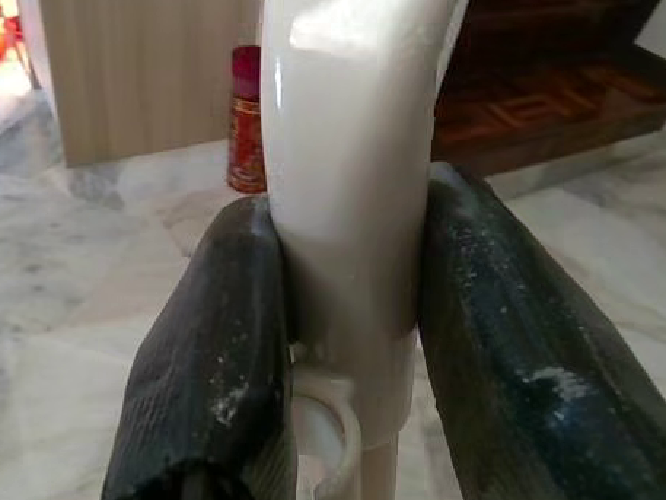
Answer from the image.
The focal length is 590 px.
the surface at 54,161 / the surface at 337,123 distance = 137 cm.
the surface at 401,198 / the surface at 85,363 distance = 96 cm.
the surface at 44,5 / the surface at 79,296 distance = 54 cm.
the surface at 401,198 depth value = 7 cm.
closer one (the surface at 44,5, the surface at 54,161) = The surface at 44,5.
the surface at 337,123 camera distance = 6 cm.
